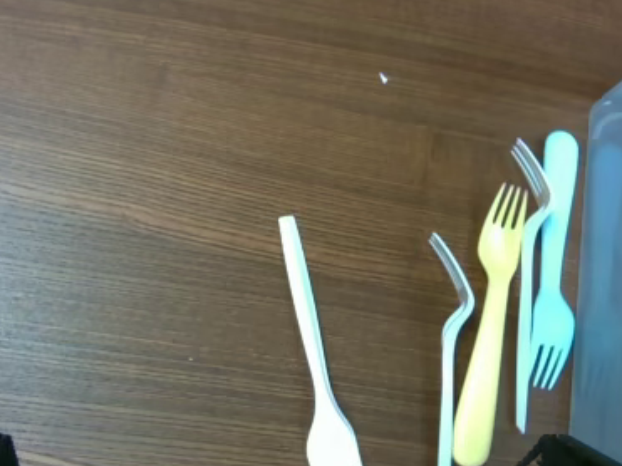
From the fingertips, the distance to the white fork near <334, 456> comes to 19.5 centimetres.
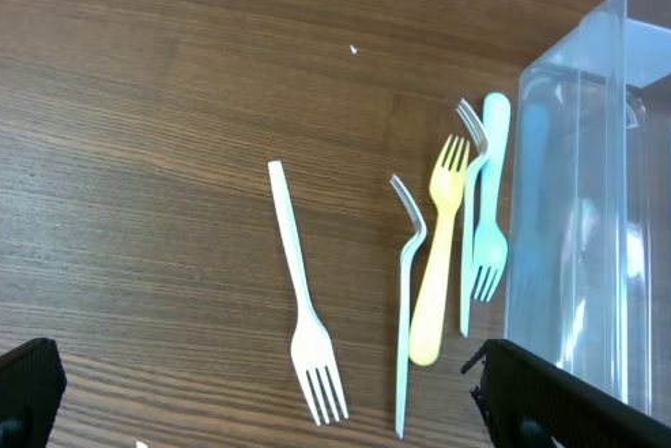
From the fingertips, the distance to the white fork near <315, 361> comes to 19.6 centimetres.
